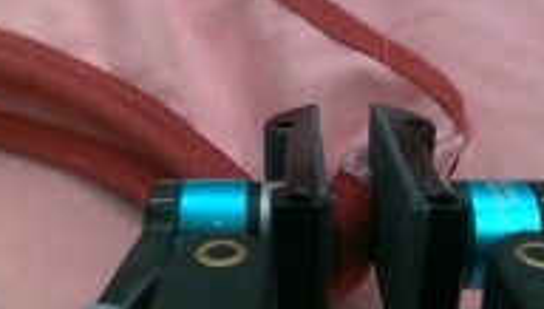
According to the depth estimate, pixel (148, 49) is 14 cm from the camera.
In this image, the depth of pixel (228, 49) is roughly 14 cm.
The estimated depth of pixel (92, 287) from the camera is 10 cm.
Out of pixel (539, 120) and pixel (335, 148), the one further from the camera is pixel (539, 120).
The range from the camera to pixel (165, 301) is 6 cm.
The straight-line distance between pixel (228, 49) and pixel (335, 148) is 4 cm.
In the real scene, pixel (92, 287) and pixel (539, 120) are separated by 11 cm, point to point.
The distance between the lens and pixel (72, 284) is 10 cm.
